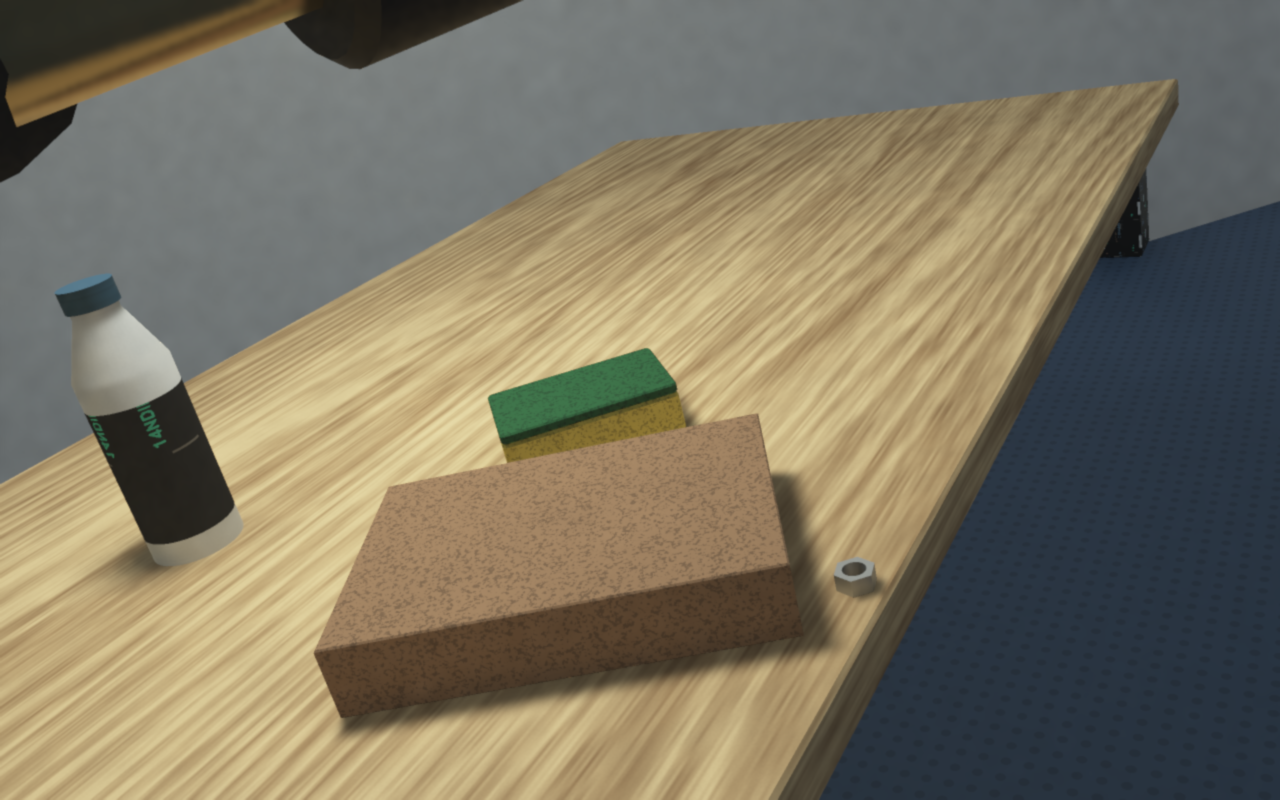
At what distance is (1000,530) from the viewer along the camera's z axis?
210.8 cm

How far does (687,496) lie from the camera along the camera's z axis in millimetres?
505

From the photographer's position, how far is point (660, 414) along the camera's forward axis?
63.6 cm

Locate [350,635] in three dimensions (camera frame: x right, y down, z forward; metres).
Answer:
(-0.121, 0.098, 0.463)

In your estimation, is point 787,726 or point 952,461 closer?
point 787,726

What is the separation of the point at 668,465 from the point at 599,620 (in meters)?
0.11

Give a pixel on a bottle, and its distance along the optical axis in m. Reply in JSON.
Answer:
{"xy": [147, 427], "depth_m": 0.608}

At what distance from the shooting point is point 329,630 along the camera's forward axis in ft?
1.54

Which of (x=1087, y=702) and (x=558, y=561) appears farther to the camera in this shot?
(x=1087, y=702)

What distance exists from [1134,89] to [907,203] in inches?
14.36

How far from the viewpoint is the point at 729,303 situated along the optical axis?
83.3 centimetres

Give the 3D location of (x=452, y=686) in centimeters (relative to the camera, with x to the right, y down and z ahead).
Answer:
(-7.9, 12.0, 46.4)

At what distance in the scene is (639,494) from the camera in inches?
20.36

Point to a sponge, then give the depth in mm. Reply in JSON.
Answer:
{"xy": [587, 407], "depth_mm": 628}

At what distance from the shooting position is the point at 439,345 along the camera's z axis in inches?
35.31

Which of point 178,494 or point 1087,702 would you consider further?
point 1087,702

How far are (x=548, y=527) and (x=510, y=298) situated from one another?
490 millimetres

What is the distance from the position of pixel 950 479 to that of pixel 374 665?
0.925 feet

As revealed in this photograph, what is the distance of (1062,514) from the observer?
6.921ft
